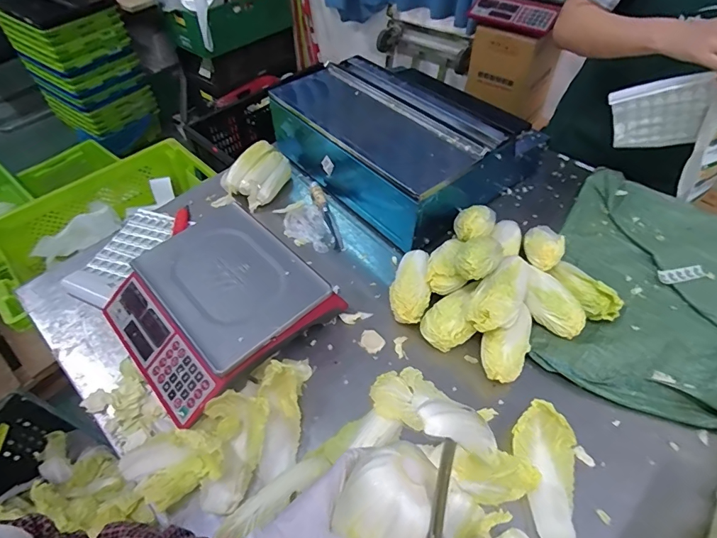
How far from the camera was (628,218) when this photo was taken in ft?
2.895

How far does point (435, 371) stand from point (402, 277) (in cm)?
16.8

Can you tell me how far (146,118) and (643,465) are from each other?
236.1 centimetres

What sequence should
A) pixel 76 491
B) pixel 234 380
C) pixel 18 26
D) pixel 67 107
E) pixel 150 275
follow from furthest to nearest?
pixel 67 107, pixel 18 26, pixel 76 491, pixel 150 275, pixel 234 380

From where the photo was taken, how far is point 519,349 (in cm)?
66.0

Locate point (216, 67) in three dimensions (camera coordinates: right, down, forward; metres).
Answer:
(-0.711, -1.005, 2.078)

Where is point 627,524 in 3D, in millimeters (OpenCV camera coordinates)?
(347, 329, 553)

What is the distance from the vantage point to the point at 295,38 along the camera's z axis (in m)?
2.237

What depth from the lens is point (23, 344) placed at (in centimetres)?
136.5

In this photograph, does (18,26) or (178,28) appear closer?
(18,26)

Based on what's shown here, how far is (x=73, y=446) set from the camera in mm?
1019

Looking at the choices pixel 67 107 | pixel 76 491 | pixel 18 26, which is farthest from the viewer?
pixel 67 107

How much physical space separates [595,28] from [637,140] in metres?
0.242

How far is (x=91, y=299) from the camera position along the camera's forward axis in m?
0.760

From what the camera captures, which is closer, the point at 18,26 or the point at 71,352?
the point at 71,352

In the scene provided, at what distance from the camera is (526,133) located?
3.093 ft

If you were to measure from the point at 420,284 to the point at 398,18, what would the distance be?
1.663m

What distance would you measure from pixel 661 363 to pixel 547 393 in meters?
0.192

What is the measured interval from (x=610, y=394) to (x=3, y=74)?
8.446 ft

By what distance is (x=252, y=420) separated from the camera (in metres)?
0.598

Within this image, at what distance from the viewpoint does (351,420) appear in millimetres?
631

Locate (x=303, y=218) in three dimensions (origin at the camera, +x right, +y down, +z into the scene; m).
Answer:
(-0.120, -0.108, 0.902)

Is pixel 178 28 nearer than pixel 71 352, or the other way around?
pixel 71 352
